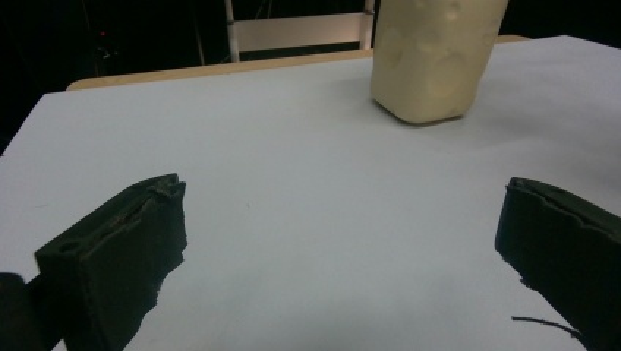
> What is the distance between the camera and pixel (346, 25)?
Approximately 1.784 meters.
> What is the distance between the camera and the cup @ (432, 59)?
Approximately 0.255 meters.
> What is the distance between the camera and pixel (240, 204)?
Approximately 0.214 meters.
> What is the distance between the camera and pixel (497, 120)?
Approximately 0.311 meters.
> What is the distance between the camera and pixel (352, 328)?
Approximately 0.149 meters.
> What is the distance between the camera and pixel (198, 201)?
Approximately 0.217 meters.
